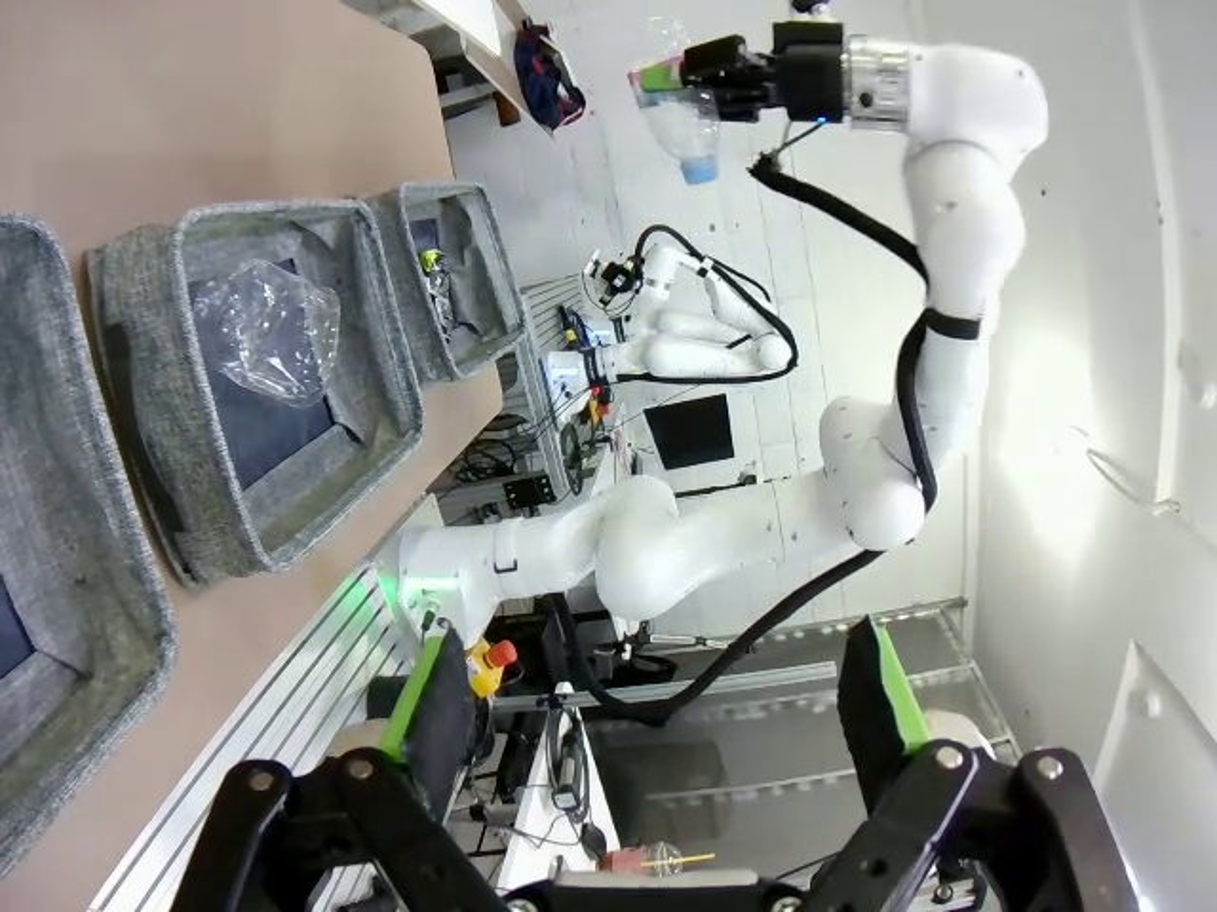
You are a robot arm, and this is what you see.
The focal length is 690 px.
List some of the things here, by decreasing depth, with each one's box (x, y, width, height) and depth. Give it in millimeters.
black computer monitor: [645, 393, 89, 76]; 2916 mm
dark blue bag: [513, 23, 73, 106]; 2256 mm
gray fabric bin: [371, 182, 154, 202]; 877 mm
gray fabric bin: [89, 201, 333, 384]; 350 mm
gray fabric bin: [0, 215, 175, 659]; 272 mm

